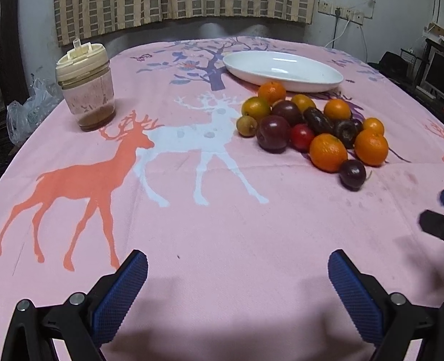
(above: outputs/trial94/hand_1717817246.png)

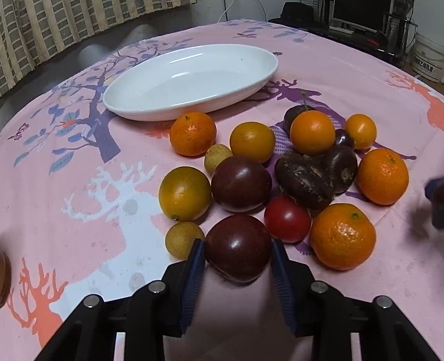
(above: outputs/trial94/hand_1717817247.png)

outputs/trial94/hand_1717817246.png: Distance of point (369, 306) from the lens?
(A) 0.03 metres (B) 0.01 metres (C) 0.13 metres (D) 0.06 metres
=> (D) 0.06 metres
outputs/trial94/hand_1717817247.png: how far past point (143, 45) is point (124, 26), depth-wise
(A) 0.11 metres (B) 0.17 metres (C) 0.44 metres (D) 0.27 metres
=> (D) 0.27 metres
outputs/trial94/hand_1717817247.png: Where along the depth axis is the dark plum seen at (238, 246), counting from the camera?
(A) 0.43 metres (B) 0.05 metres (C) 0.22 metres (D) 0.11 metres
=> (D) 0.11 metres
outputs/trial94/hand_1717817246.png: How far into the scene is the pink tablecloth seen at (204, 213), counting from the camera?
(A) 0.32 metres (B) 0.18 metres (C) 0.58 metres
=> (B) 0.18 metres
